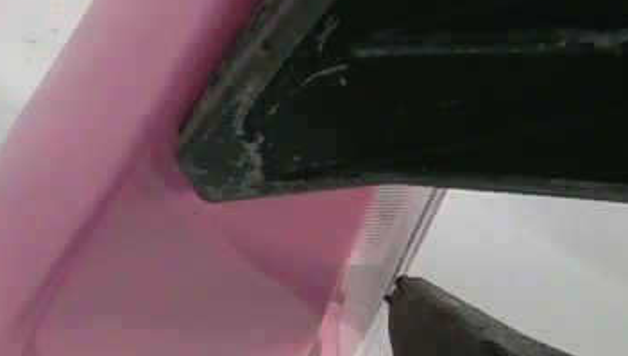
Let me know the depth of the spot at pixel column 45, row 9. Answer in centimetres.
36.6 centimetres
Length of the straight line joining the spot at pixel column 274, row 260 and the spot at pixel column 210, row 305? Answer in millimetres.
19 millimetres
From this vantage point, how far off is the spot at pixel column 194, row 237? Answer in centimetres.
13.3 centimetres
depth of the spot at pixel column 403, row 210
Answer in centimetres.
13.8 centimetres
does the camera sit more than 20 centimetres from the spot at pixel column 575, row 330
yes
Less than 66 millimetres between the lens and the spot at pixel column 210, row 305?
no
